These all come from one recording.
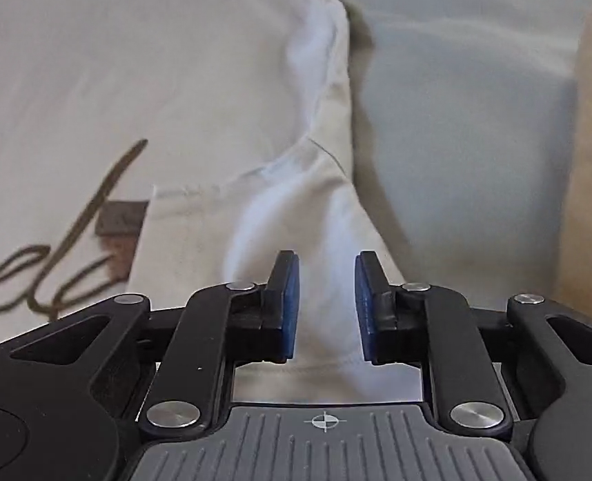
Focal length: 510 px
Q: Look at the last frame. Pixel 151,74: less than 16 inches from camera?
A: yes
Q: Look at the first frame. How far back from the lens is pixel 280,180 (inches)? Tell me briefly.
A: The range from the camera to pixel 280,180 is 8.5 inches.
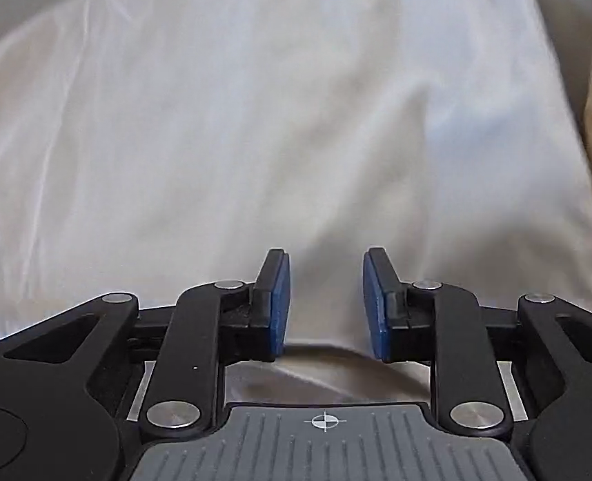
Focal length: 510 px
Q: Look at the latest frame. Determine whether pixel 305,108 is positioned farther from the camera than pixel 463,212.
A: yes
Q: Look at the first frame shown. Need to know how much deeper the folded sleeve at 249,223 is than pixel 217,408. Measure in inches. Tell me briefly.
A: With pixel 217,408 set to zero depth, the folded sleeve at 249,223 sits at 5.6 inches.
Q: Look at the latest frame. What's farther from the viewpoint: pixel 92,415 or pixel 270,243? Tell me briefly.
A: When pixel 92,415 and pixel 270,243 are compared by camera distance, the farther is pixel 270,243.
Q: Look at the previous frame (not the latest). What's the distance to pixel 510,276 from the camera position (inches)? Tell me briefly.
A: Seen from the camera, pixel 510,276 lies at a depth of 6.5 inches.
